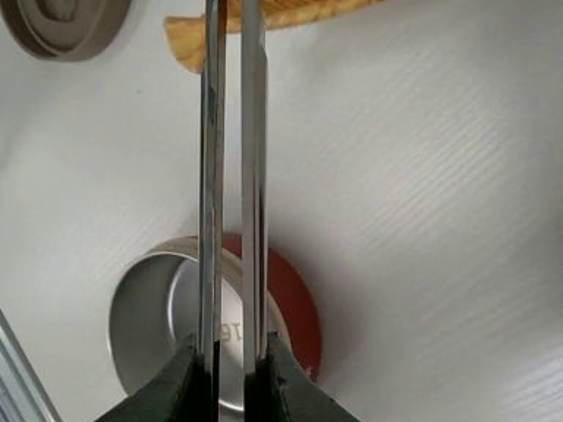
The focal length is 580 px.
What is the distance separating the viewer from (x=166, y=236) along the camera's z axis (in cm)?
35.5

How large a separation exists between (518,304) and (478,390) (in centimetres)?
4.6

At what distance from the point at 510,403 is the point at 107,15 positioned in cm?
29.9

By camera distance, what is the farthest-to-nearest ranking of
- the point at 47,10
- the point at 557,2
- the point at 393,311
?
the point at 47,10, the point at 393,311, the point at 557,2

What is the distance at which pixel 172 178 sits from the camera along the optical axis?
0.346m

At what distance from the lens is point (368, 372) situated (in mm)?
292

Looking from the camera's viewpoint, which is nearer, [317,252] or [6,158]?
[317,252]

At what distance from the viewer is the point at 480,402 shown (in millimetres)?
264

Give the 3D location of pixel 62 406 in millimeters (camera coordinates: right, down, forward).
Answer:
(-178, 158, 443)

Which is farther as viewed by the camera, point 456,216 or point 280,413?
point 456,216

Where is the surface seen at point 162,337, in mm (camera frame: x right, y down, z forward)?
(-73, 78, 343)

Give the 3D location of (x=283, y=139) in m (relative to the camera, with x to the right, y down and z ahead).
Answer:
(0.001, -0.036, 0.300)

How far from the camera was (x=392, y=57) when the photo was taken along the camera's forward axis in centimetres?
26.7

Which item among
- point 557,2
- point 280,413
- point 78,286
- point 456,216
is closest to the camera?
point 280,413

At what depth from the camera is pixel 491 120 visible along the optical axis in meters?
0.248

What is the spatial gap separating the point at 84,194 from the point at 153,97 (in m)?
0.093

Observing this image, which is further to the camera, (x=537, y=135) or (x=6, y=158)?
(x=6, y=158)

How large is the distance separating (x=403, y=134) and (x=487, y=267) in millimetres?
70

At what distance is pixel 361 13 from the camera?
10.69 inches

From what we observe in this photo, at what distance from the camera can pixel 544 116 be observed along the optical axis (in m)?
0.237

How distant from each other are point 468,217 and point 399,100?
0.199ft

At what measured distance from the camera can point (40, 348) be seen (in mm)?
447

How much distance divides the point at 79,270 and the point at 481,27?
11.86 inches
